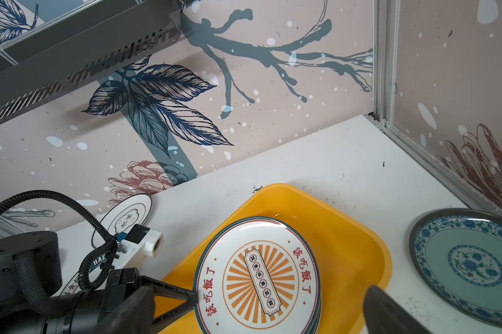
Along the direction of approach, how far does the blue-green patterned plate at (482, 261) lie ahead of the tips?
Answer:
147mm
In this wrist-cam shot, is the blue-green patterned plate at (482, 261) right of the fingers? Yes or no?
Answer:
yes
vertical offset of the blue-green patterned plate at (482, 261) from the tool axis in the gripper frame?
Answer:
136mm down
